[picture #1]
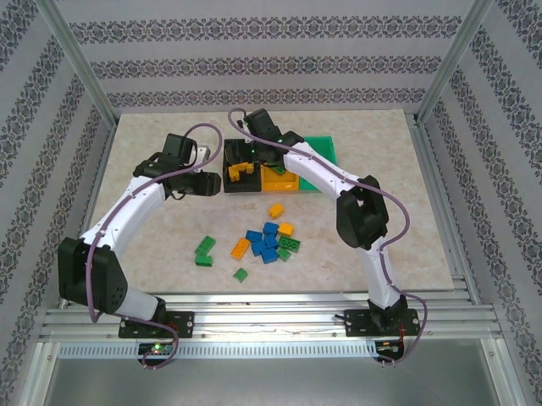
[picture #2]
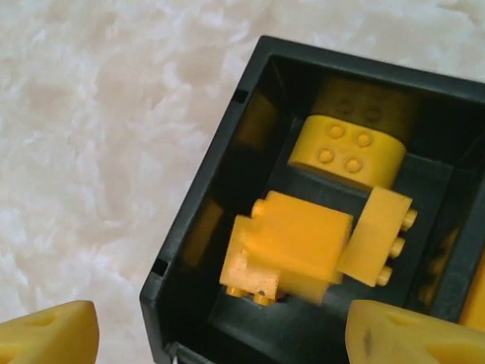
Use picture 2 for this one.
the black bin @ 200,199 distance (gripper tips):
93 millimeters
